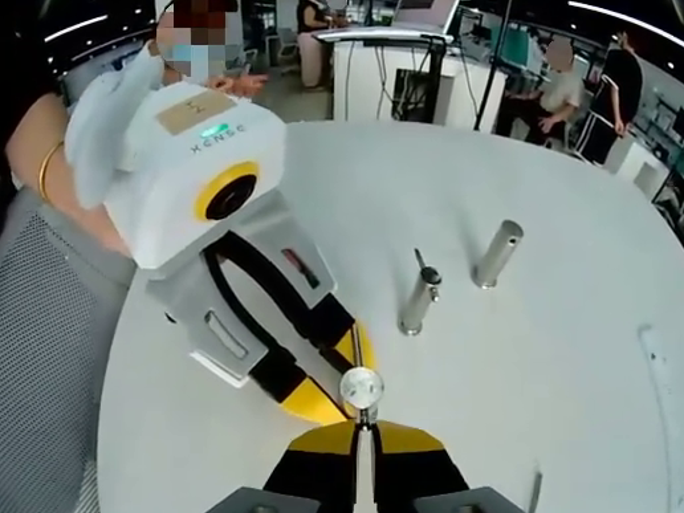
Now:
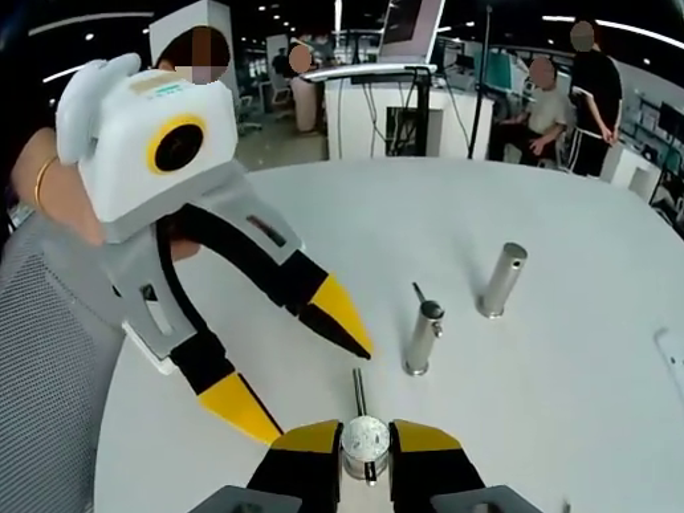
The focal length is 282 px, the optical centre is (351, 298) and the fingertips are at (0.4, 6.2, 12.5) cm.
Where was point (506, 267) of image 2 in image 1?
[502, 243]
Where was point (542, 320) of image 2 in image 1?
[532, 296]
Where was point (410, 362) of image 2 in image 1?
[405, 322]
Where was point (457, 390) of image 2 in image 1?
[447, 352]
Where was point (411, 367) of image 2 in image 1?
[406, 326]
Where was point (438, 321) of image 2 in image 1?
[435, 286]
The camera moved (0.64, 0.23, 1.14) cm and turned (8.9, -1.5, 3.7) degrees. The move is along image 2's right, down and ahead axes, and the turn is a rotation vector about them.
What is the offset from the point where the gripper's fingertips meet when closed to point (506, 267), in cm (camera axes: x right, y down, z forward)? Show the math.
Same point in image 1: (502, 243)
Lens distortion: too large to triangulate
Depth by eye ~ 18.1 cm
Right of the camera ~ 11.1 cm
Down from the camera ~ -2.2 cm
Offset = (right, down, depth) - fingertips = (11.1, -2.2, 18.1) - (0.4, 6.2, 12.5) = (10.7, -8.4, 5.6) cm
Is that point where the fingertips would close? no
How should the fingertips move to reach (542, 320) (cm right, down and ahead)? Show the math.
Same point in image 1: (532, 296)
Lens distortion: too large to triangulate
Depth by eye ~ 21.1 cm
Right of the camera ~ 17.2 cm
Down from the camera ~ 2.0 cm
Offset = (right, down, depth) - fingertips = (17.2, 2.0, 21.1) - (0.4, 6.2, 12.5) = (16.8, -4.2, 8.6) cm
Is that point where the fingertips would close? no
